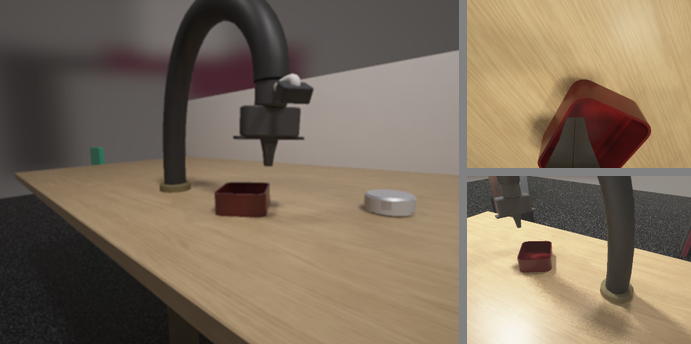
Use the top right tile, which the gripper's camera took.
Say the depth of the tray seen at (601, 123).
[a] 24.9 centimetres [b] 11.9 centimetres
[a] 24.9 centimetres
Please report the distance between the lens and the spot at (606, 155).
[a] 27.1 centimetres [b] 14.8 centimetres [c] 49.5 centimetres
[a] 27.1 centimetres
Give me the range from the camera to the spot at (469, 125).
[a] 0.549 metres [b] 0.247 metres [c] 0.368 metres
[b] 0.247 metres
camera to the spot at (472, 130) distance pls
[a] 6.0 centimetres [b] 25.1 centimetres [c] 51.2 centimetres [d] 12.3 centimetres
[b] 25.1 centimetres
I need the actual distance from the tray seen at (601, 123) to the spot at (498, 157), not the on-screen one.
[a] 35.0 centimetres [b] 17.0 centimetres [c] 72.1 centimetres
[b] 17.0 centimetres
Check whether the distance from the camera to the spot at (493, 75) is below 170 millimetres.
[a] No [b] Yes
[a] No
